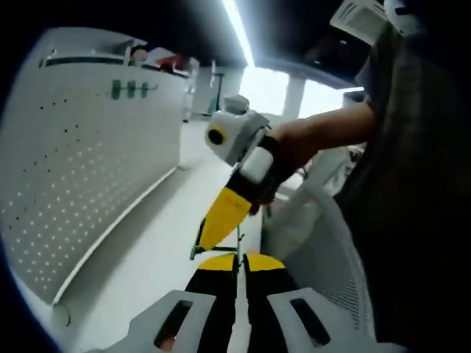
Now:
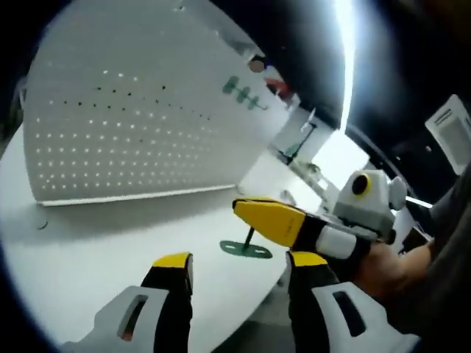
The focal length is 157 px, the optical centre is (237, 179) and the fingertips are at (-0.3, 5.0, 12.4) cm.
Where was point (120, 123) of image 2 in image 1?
[53, 184]
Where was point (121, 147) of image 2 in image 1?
[67, 201]
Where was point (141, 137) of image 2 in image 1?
[75, 182]
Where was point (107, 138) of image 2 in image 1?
[53, 203]
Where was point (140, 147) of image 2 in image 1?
[79, 190]
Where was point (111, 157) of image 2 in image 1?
[65, 216]
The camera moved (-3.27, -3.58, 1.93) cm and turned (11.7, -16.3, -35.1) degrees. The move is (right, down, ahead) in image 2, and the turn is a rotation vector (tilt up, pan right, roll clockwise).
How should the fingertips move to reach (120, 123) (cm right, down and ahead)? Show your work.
Same point in image 1: (53, 184)
Lens distortion: too large to triangulate
Depth by eye ≈ 18.5 cm
Right of the camera ≈ -18.6 cm
Down from the camera ≈ -8.9 cm
Offset = (right, down, depth) - fingertips = (-18.6, -8.9, 18.5) - (-0.3, 5.0, 12.4) = (-18.3, -13.9, 6.1) cm
Between the fingers? no
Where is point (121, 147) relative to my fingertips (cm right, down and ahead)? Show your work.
Same point in image 1: (67, 201)
Lens distortion: too large to triangulate
Depth by eye ≈ 21.3 cm
Right of the camera ≈ -20.1 cm
Down from the camera ≈ -5.6 cm
Offset = (right, down, depth) - fingertips = (-20.1, -5.6, 21.3) - (-0.3, 5.0, 12.4) = (-19.8, -10.6, 8.9) cm
Between the fingers? no
